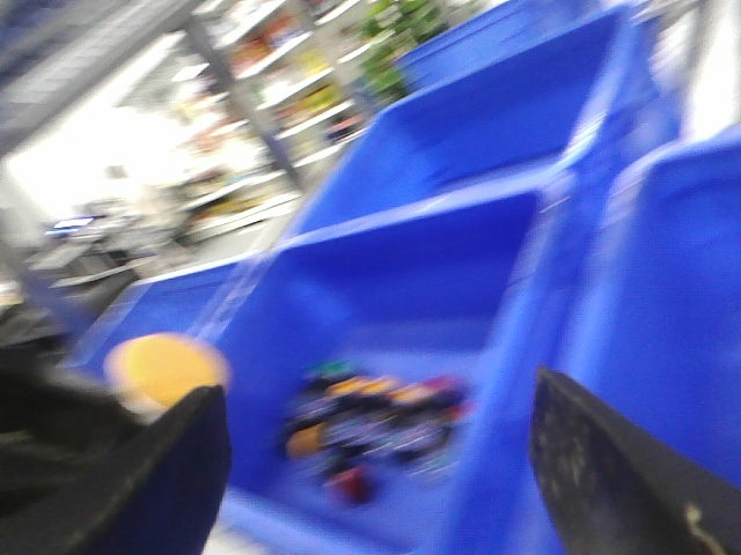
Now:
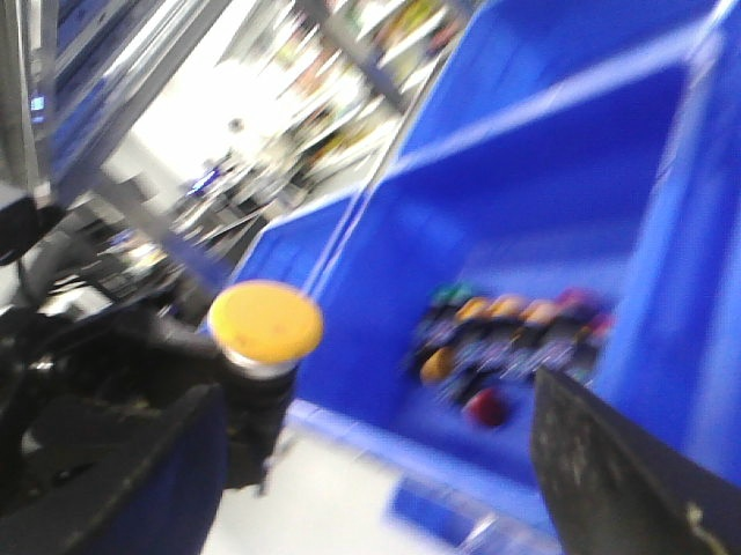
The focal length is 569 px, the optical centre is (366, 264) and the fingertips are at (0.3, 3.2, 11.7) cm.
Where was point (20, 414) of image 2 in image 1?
out of view
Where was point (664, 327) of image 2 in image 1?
[515, 414]
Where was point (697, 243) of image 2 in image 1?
[543, 343]
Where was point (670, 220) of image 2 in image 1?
[528, 321]
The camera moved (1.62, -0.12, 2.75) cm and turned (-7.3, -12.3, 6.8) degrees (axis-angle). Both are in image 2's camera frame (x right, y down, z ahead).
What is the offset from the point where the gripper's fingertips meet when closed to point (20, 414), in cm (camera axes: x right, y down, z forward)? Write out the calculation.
Same point in image 1: out of view, so can't triangulate
Depth ~ 20.2 cm
Right of the camera = (x - centre x) * depth / focal length = (20 - 366) * 20.2 / 569 = -12.3 cm
Down from the camera = (y - centre y) * depth / focal length = (414 - 264) * 20.2 / 569 = 5.3 cm
Offset = (right, down, depth) - fingertips = (-12.3, 5.3, 20.2) - (0.3, 3.2, 11.7) = (-12.6, 2.1, 8.5) cm
Would closing now pinch that exact spot? no
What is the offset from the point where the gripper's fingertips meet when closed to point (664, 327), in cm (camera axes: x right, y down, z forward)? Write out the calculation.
Same point in image 1: (515, 414)
Lens distortion: small
Corrected for the turn = (515, 414) rotated by (7.3, 12.3, -6.8) degrees = (664, 321)
Shift in y = 321 - 327 = -6 px, too small to triangulate
Depth ~ 28.6 cm
Right of the camera ~ 14.8 cm
Down from the camera ~ 3.2 cm
Offset = (right, down, depth) - fingertips = (14.8, 3.2, 28.6) - (0.3, 3.2, 11.7) = (14.5, 0.0, 16.9) cm
Would closing now pinch that exact spot? no
